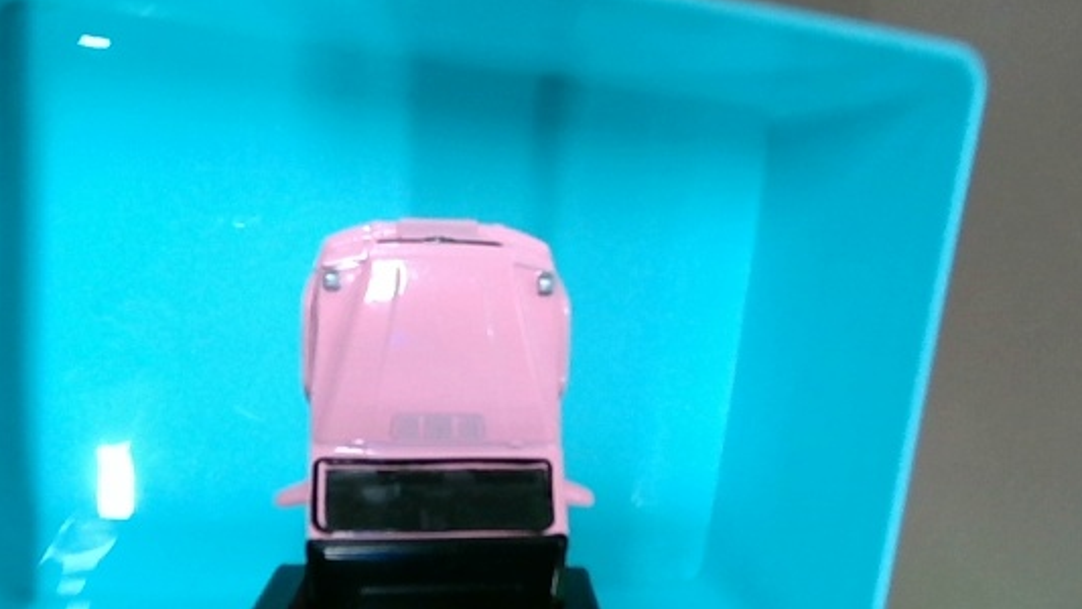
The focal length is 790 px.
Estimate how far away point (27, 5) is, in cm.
26.8
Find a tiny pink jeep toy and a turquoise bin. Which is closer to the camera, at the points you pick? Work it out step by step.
Tiny pink jeep toy: pixel (435, 319), depth ~ 15.3 cm
Turquoise bin: pixel (120, 96), depth ~ 28.5 cm
Comparison: 15.3 < 28.5
Closer: tiny pink jeep toy
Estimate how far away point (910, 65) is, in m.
0.268
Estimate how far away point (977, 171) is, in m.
0.376
